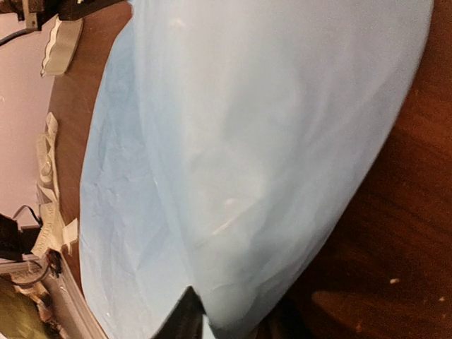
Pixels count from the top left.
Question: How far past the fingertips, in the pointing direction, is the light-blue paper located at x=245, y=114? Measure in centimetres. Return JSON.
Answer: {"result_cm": 2.9}

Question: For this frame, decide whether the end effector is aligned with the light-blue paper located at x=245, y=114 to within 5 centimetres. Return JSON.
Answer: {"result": false}

